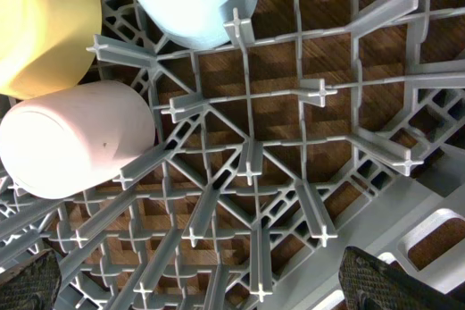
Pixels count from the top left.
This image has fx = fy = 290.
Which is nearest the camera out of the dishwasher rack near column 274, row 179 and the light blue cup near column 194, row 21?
Closer: the light blue cup

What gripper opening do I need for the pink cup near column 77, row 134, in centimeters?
About 6.0 centimeters, judging by the image.

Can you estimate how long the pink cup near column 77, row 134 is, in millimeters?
That's around 102 millimeters.

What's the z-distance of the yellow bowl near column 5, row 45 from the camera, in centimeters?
The camera is 16.1 centimeters from the yellow bowl near column 5, row 45.

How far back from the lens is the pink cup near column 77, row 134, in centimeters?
About 15.2 centimeters.

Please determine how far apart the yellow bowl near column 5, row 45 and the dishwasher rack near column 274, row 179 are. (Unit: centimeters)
~20.5 centimeters

